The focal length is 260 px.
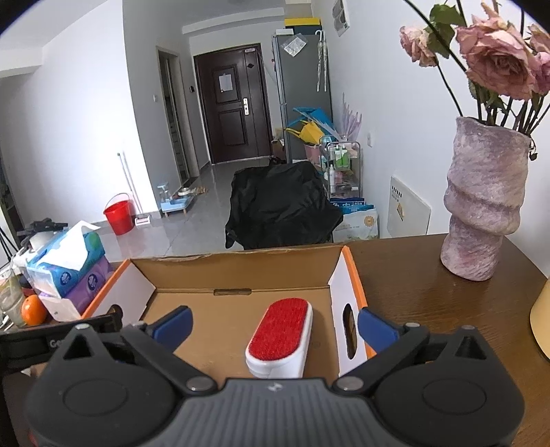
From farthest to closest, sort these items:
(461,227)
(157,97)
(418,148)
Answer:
(157,97) → (418,148) → (461,227)

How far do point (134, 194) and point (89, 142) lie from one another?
0.859 m

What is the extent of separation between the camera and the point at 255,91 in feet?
12.456

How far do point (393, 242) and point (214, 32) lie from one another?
470.1 cm

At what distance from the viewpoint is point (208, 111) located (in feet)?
12.941

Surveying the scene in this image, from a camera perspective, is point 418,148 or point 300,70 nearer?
point 418,148

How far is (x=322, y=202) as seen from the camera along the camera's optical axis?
1.306m

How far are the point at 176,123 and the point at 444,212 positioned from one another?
3.581 m

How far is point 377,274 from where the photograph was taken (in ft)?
1.232

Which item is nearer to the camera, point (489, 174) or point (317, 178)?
point (489, 174)

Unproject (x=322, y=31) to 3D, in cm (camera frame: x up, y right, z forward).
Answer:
(231.3, 49.1, 195.7)

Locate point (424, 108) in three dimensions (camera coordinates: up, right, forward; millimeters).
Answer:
(556, 587, 781)

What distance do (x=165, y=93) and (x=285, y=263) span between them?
3.639m

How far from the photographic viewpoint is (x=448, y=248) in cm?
35.1

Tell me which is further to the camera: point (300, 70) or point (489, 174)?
point (300, 70)

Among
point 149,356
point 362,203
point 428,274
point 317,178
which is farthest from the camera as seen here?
point 362,203

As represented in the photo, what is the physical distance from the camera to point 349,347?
24.1 centimetres

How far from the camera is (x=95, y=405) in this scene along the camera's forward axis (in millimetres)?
39

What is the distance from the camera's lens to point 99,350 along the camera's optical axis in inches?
2.39

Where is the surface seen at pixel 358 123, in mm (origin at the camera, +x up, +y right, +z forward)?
(934, 611, 1688)

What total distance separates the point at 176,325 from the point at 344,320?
21.2 cm

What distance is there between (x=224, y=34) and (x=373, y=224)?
13.500 ft

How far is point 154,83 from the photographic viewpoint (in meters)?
2.343
